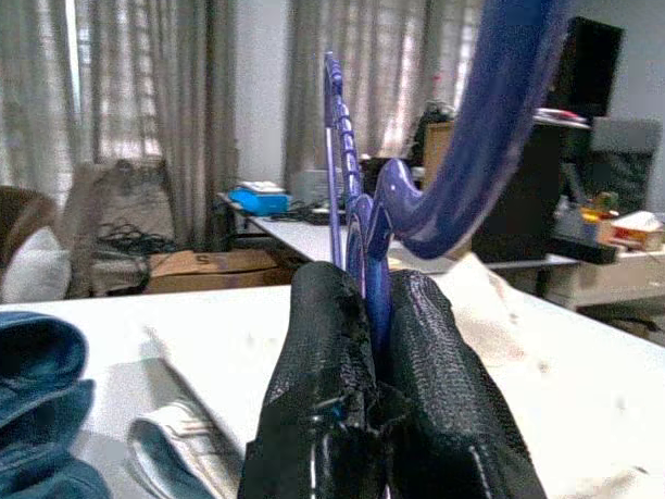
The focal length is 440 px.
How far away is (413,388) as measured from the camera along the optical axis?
62 millimetres

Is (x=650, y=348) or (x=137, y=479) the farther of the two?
(x=650, y=348)

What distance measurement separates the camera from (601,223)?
1159 mm

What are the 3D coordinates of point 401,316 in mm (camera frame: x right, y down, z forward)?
(12, 12, 76)

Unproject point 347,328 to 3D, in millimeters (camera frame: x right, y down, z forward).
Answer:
(2, 13, 70)

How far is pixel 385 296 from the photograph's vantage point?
0.08m

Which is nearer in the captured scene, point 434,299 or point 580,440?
point 434,299

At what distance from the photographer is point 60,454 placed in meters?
0.29

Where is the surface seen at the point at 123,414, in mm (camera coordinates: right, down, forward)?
(-188, 149, 396)

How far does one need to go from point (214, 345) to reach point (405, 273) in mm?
315

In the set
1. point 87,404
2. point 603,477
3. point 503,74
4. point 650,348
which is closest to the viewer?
point 503,74

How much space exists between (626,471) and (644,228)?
4.002 ft

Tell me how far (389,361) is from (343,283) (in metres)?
0.02

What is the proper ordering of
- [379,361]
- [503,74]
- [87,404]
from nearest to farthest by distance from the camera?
1. [503,74]
2. [379,361]
3. [87,404]

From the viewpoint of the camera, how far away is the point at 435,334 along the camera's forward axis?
0.07 metres

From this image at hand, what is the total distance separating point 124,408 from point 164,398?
36 millimetres

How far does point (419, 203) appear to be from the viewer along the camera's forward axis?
0.205 ft

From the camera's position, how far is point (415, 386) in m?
0.06

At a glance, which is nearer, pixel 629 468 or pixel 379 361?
pixel 379 361

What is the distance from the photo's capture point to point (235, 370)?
0.32 m

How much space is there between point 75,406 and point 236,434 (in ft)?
0.41

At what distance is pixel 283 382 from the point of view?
63 millimetres

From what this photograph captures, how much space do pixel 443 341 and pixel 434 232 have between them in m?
0.02
